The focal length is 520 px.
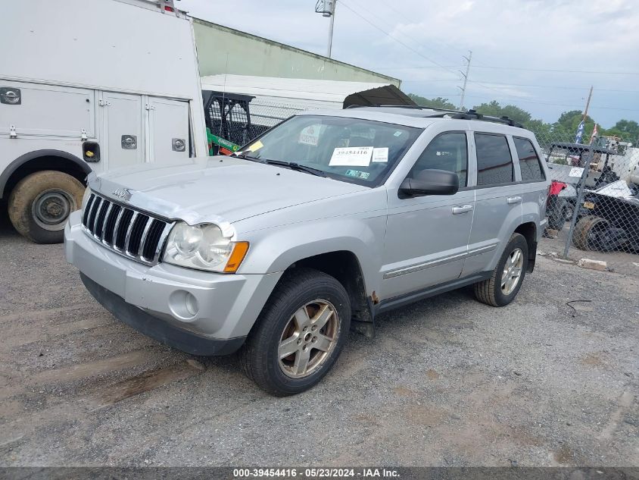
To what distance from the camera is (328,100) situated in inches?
529

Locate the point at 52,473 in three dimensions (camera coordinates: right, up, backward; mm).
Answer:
(-1283, -1121, -2499)

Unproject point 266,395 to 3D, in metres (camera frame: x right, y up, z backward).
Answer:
(-0.35, -1.01, -3.38)

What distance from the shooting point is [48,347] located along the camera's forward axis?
3.66 metres

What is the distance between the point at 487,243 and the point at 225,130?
8.76 m

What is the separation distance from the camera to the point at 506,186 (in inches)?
196

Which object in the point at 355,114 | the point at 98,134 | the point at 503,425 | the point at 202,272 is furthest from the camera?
the point at 98,134

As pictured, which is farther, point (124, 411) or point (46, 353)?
point (46, 353)

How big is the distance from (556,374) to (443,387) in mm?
1103

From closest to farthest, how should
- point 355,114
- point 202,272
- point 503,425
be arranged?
point 202,272 < point 503,425 < point 355,114

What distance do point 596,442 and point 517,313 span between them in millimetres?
2313

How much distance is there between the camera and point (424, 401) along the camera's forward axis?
139 inches

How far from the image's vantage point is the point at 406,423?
3246 mm

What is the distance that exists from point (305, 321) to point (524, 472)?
4.98ft

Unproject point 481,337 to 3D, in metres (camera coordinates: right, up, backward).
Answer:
(1.49, -0.89, -4.76)

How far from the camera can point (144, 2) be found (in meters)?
6.61

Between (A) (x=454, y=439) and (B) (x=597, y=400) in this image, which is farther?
(B) (x=597, y=400)

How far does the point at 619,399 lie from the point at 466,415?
1.39 metres

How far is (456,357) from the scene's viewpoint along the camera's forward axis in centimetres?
427

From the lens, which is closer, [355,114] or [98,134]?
[355,114]

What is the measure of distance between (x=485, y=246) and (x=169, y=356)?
293 cm

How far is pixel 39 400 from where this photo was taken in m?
3.05

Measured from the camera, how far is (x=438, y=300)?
557 centimetres
